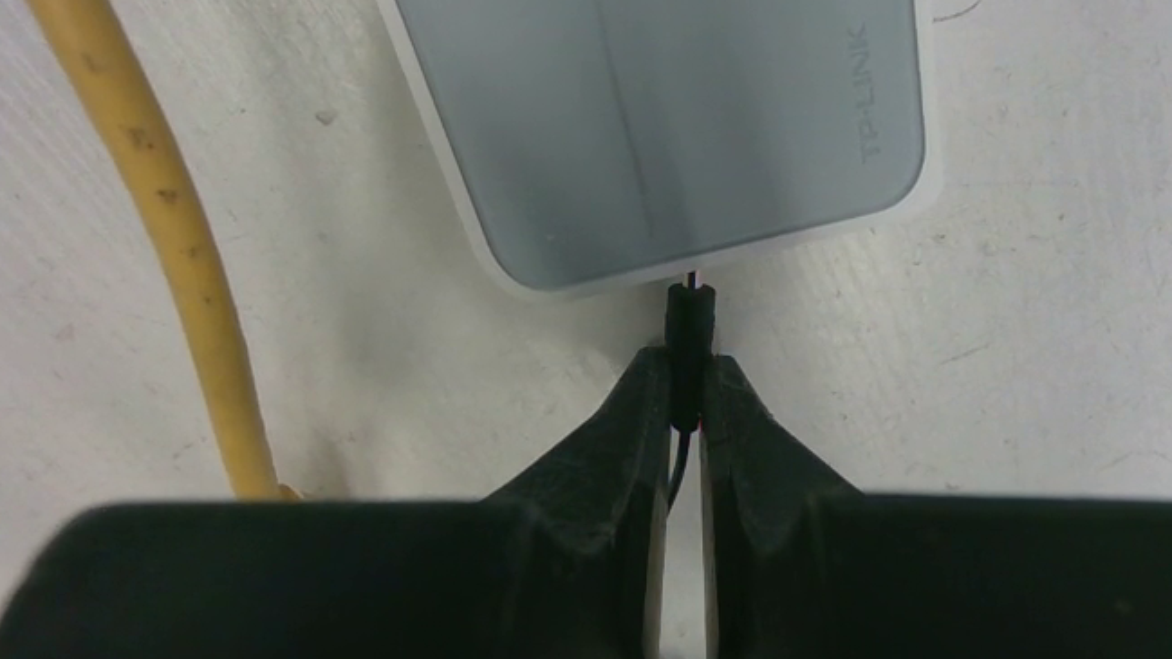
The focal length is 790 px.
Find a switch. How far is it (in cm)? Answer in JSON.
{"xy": [643, 40], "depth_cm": 10.4}
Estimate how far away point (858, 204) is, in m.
0.12
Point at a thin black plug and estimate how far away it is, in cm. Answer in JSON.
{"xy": [688, 320], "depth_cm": 13.7}
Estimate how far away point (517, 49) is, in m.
0.10
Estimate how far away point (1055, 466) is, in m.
0.18
